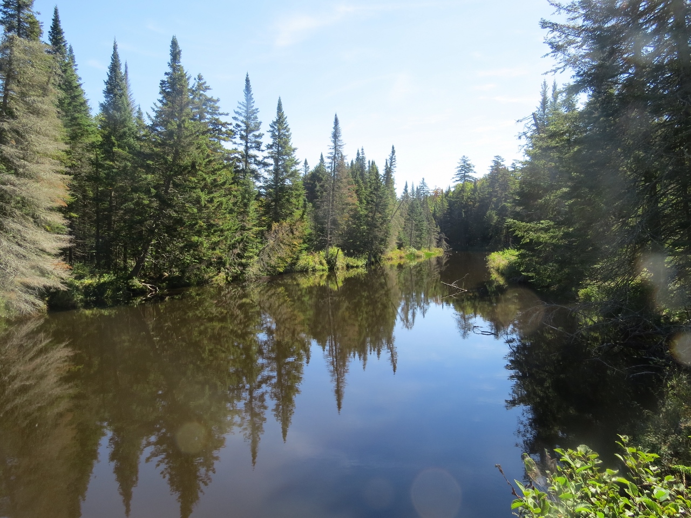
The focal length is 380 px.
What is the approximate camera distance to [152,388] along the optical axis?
9312mm

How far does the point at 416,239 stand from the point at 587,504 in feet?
196

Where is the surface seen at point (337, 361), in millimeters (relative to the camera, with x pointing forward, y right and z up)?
(11398, -250, -3051)

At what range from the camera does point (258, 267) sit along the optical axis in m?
29.4

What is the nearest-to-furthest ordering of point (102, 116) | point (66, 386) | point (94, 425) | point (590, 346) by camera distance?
point (94, 425) < point (66, 386) < point (590, 346) < point (102, 116)

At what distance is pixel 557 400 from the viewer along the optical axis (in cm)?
809

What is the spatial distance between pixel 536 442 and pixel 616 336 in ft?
19.4

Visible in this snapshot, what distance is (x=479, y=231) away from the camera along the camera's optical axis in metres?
64.4

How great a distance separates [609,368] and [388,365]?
549 cm

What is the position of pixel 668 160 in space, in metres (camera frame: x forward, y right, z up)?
(7.04, 5.95, 1.81)

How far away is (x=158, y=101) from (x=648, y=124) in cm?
2370

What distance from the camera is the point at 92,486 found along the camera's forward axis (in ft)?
18.6

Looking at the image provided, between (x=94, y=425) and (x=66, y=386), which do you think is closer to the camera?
(x=94, y=425)

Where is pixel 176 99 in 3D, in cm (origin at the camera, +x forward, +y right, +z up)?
(2147, -951, 896)

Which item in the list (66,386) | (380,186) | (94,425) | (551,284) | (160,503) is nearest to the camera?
(160,503)

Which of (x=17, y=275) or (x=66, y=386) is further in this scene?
(x=17, y=275)

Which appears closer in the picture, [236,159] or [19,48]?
[19,48]

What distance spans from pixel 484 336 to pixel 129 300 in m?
17.6

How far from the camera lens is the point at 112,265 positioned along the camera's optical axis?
2500 cm

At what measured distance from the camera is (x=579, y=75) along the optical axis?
28.4 feet

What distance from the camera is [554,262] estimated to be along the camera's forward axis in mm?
13477

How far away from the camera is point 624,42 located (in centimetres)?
790

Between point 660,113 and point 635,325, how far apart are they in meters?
4.77
